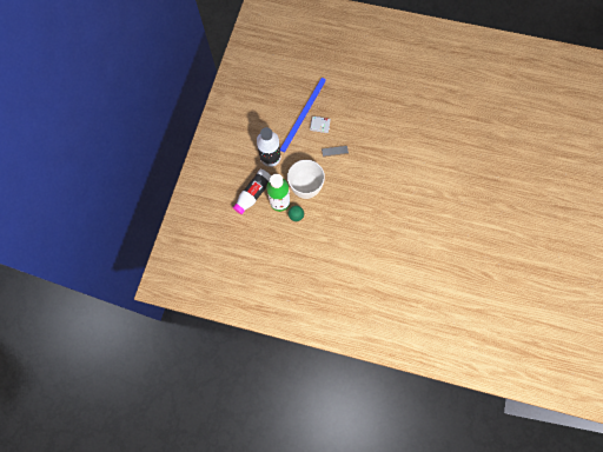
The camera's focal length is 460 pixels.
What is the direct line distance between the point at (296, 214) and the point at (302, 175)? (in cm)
around 12.7 centimeters
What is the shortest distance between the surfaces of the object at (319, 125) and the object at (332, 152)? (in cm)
around 4.9 centimeters
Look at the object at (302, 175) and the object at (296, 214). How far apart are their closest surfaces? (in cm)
around 2.4 centimeters
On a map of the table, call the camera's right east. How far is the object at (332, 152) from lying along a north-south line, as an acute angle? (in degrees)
around 84°
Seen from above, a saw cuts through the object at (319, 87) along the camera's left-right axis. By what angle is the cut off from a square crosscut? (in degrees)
around 29°
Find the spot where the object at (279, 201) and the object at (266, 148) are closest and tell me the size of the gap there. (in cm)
around 8.0 centimeters
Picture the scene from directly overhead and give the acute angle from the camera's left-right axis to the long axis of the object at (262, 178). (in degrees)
around 55°
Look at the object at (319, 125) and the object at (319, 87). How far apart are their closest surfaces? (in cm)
around 2.1 centimeters
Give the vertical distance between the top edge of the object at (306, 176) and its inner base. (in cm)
around 6.0 centimeters
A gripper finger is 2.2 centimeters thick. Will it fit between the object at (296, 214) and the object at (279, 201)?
no
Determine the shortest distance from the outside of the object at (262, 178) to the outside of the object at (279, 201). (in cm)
around 2.1 centimeters
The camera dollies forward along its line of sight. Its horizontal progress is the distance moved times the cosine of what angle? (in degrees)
around 72°
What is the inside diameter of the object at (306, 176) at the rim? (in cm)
around 9.0 centimeters
